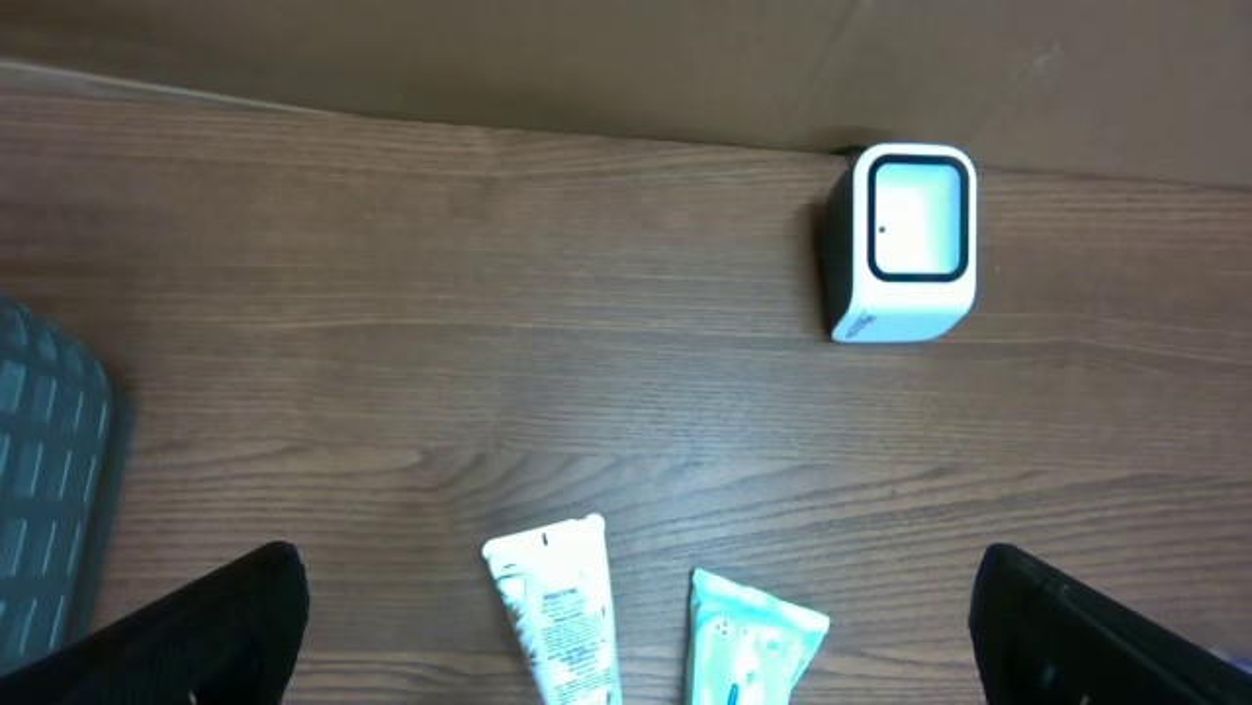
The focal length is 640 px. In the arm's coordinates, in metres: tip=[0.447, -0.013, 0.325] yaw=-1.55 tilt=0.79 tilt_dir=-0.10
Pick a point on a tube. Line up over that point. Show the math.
Tube: at (544, 561)
Going straight down, the gripper lands at: (560, 571)
Error right in the picture ~ -0.010 m
Error up in the picture ~ 0.005 m
Picture right, in the arm's axes = (cos(yaw), sin(yaw)) = (cos(-1.55), sin(-1.55)) = (0.021, -1.000)
Picture up, in the arm's axes = (-sin(yaw), cos(yaw)) = (1.000, 0.021)
Move = error right * picture right + error up * picture up = -0.010 * (0.021, -1.000) + 0.005 * (1.000, 0.021) = (0.005, 0.010) m
New position = tip + move = (0.447, -0.013) + (0.005, 0.010) = (0.452, -0.003) m
Length of the move = sqrt(0.005**2 + 0.010**2) = 0.011 m
Lined up to begin with (within 0.02 m)? 0.011 < 0.02, so yes
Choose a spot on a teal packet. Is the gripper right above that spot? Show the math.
Teal packet: at (758, 635)
Going straight down, the gripper lands at: (560, 571)
Error right in the picture ~ 0.122 m
Error up in the picture ~ -0.037 m
Picture right, in the arm's axes = (cos(yaw), sin(yaw)) = (cos(-1.55), sin(-1.55)) = (0.021, -1.000)
Picture up, in the arm's axes = (-sin(yaw), cos(yaw)) = (1.000, 0.021)
Move = error right * picture right + error up * picture up = 0.122 * (0.021, -1.000) + (-0.037) * (1.000, 0.021) = (-0.034, -0.123) m
New position = tip + move = (0.447, -0.013) + (-0.034, -0.123) = (0.413, -0.136) m
Length of the move = sqrt((-0.034)**2 + (-0.123)**2) = 0.128 m
Lined up (within 0.02 m)? 0.128 >= 0.02, so no
